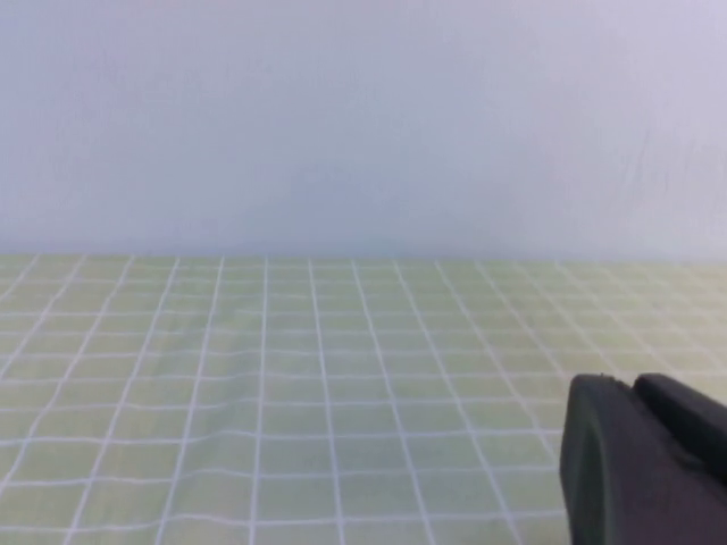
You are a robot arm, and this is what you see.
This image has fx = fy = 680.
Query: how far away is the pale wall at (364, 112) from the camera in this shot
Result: Close to 72.8 cm.
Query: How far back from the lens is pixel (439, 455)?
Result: Close to 45.3 cm.
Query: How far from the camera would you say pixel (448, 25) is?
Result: Estimated at 69.5 cm.
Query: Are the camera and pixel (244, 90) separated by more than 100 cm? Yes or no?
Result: No.
